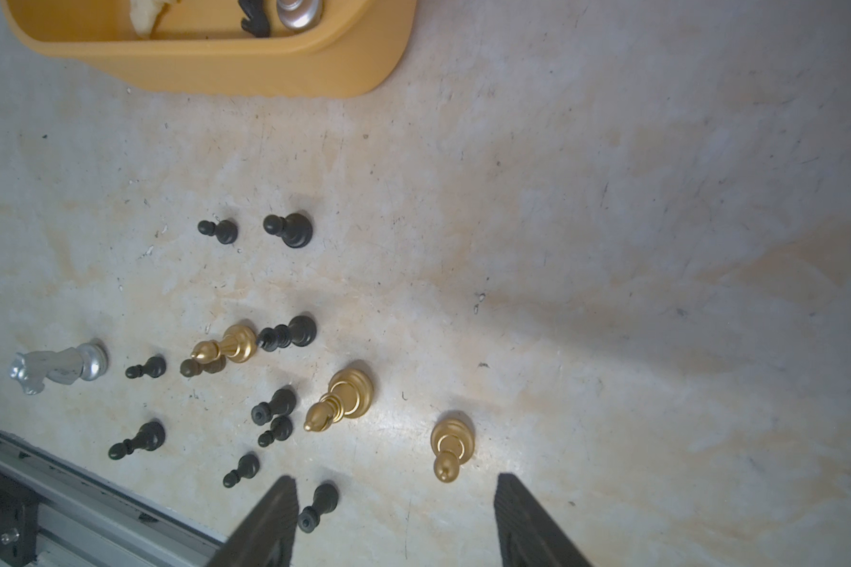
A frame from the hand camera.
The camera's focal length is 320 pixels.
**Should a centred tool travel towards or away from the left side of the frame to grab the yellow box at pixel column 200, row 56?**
towards

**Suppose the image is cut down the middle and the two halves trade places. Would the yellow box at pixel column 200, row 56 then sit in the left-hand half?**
no

